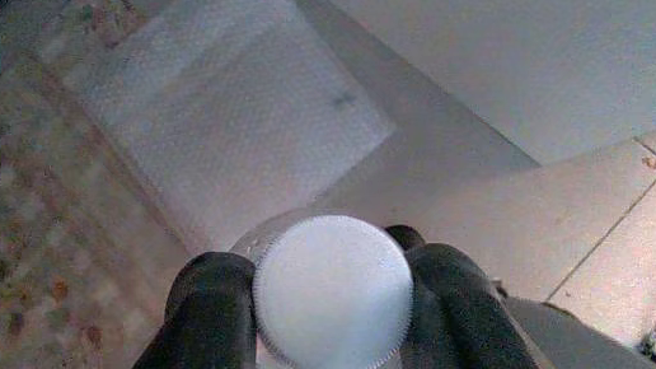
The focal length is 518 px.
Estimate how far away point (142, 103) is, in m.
0.64
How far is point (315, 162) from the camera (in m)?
0.61
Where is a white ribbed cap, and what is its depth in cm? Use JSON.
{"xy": [332, 295], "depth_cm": 8.6}
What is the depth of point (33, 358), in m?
0.69
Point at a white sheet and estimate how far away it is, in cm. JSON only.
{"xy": [223, 106], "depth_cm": 62.3}
